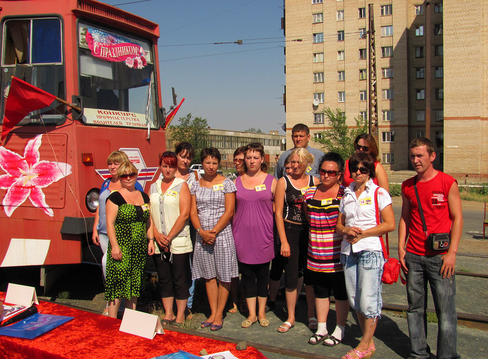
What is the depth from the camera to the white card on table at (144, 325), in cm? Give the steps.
Edges: (121, 321), (164, 332)
Physical span parallel to the image plane ≈ 32.7 cm
Span in the image = √((164 − 121)² + (332 − 321)²) = 44 px
Focal length ≈ 410 px
Depth = focal length × physical span ÷ span in the image = 410 × 32.7 ÷ 44 = 304.7 cm
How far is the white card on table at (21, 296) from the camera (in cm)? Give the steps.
Edges: (5, 295), (38, 301)
Physical span parallel to the image plane ≈ 29.5 cm
Span in the image = √((38 − 5)² + (301 − 295)²) = 34 px
Depth = focal length × physical span ÷ span in the image = 410 × 29.5 ÷ 34 = 355.7 cm
